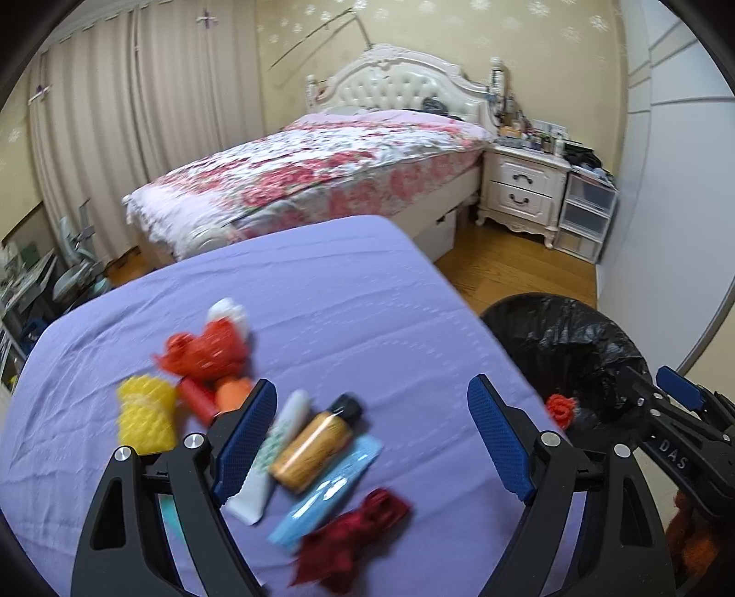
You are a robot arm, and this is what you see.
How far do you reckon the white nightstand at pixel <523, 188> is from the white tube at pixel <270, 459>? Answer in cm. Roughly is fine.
approximately 178 cm
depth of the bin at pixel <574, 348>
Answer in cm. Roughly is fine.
approximately 34 cm
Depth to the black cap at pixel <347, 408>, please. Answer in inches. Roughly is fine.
approximately 6 in
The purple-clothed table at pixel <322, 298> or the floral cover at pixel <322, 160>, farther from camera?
the floral cover
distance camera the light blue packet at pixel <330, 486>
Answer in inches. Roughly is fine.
approximately 5 in
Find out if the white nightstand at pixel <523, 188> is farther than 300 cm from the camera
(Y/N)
N
